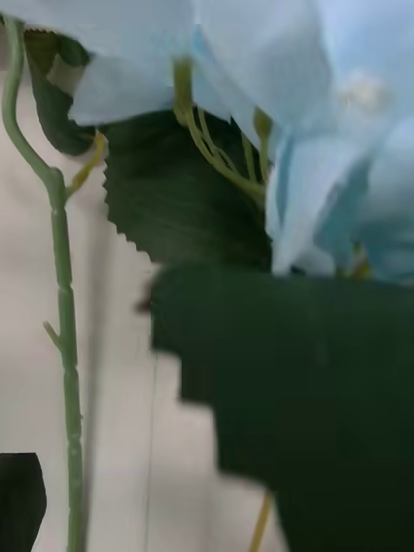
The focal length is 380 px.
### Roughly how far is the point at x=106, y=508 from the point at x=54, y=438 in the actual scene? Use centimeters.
3.8cm

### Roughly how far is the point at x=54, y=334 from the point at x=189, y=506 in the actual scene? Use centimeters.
9.2cm

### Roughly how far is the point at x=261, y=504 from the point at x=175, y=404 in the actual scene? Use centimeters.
5.2cm

